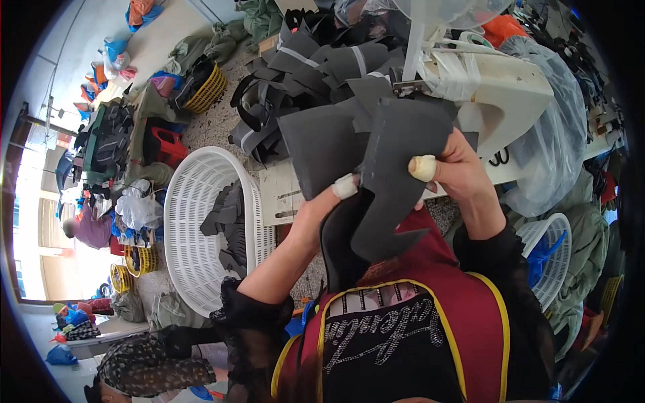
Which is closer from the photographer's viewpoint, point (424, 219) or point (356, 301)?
point (356, 301)

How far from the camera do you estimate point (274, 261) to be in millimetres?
259

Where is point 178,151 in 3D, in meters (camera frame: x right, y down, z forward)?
(-1.350, -0.492, 1.612)

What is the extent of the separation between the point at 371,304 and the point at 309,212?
0.129 meters

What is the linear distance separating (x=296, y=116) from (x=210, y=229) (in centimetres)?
79.2

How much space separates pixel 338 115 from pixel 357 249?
144 millimetres

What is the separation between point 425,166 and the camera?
160 mm

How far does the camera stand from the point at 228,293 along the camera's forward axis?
0.980ft

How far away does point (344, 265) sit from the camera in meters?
0.244

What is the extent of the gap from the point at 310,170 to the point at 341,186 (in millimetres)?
34

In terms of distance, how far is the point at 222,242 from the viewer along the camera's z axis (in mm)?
876

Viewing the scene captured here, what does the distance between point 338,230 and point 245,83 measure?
469 mm

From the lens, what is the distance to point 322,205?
206 millimetres

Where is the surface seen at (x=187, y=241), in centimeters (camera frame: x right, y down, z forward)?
(-55.1, 16.5, 73.3)

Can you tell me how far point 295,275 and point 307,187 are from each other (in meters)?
0.132

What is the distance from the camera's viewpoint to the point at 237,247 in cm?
82.5

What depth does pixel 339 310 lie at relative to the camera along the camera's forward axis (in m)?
0.220

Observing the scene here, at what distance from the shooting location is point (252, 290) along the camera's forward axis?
0.277m

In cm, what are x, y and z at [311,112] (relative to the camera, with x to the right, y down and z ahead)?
(-0.7, -9.4, 20.2)
